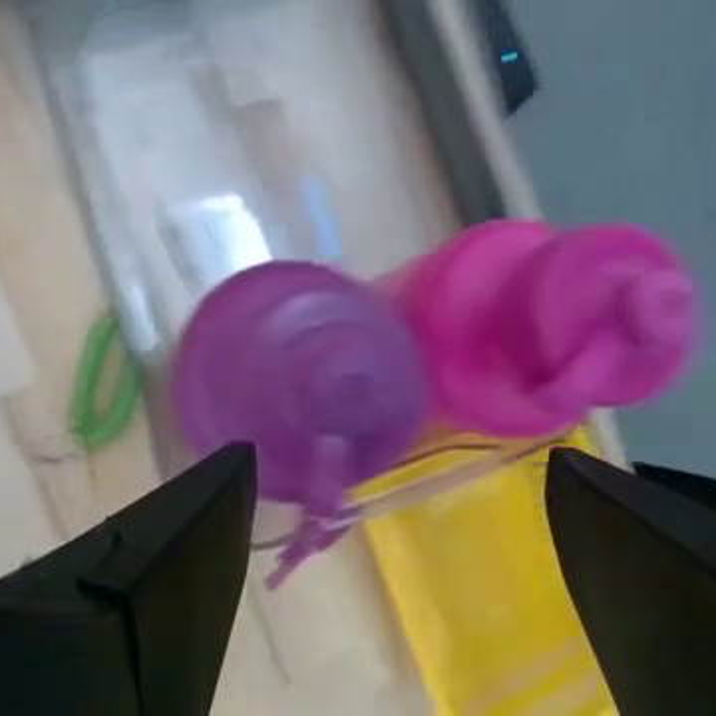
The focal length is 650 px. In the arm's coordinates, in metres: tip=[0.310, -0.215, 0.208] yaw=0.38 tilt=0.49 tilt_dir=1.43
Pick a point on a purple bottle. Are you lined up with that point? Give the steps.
Purple bottle: at (299, 378)
Spot straight below the gripper: (344, 452)
Gap right in the picture ≈ -0.009 m
Gap up in the picture ≈ 0.018 m
Picture right, in the arm's axes = (cos(yaw), sin(yaw)) = (cos(0.38), sin(0.38)) = (0.929, 0.371)
Picture up, in the arm's axes = (-sin(yaw), cos(yaw)) = (-0.371, 0.929)
Move = gap right · picture right + gap up · picture up = -0.009 · (0.929, 0.371) + 0.018 · (-0.371, 0.929) = (-0.015, 0.013) m
Goal = tip + move = (0.310, -0.215) + (-0.015, 0.013) = (0.295, -0.202) m
Distance to move = √((-0.015)² + 0.013²) = 0.01985 m
Lined up (within 0.02 m)? 0.01985 < 0.02, so yes
